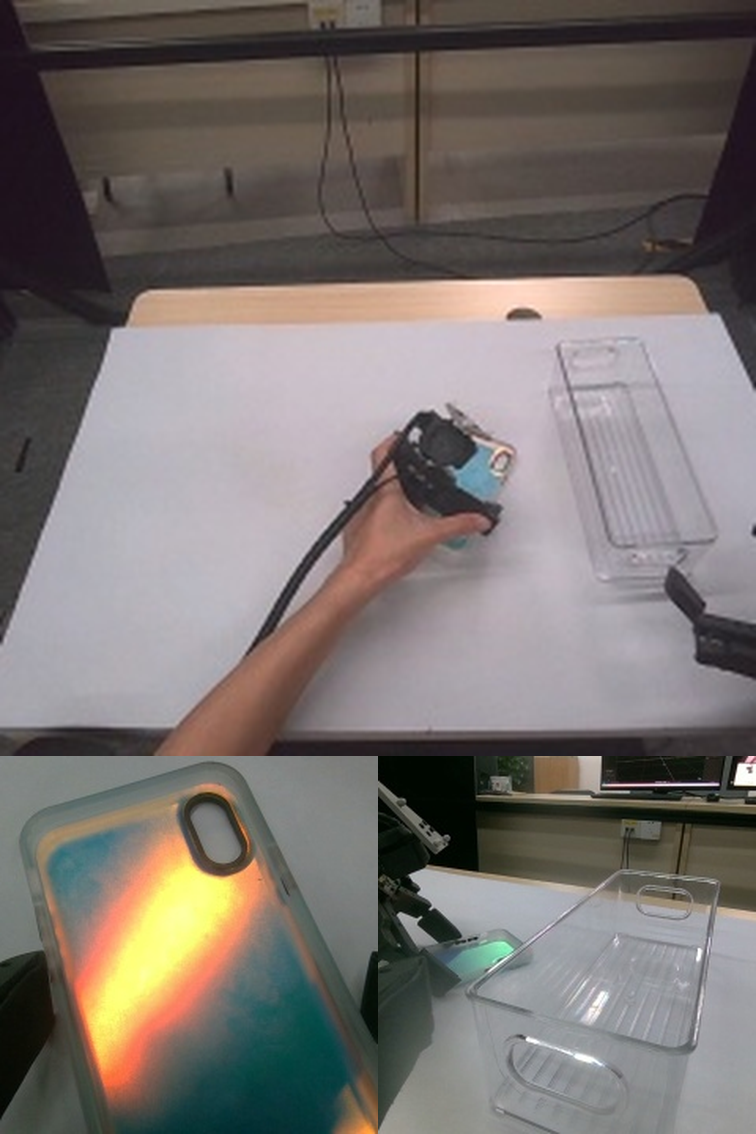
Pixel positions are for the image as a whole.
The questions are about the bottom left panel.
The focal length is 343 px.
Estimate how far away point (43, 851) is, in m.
0.112
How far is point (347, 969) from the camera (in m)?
0.101
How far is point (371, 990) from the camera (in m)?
0.081
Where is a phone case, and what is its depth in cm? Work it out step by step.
Location: (208, 969)
Edges: (56, 1022), (324, 944)
Span in the image = √((324 − 56)² + (1022 − 944)²) = 279 px
Actual span ≈ 8.1 cm
Distance from the camera = focal length × actual span / span in the image = 343 × 8.1 / 279 = 10.0 cm
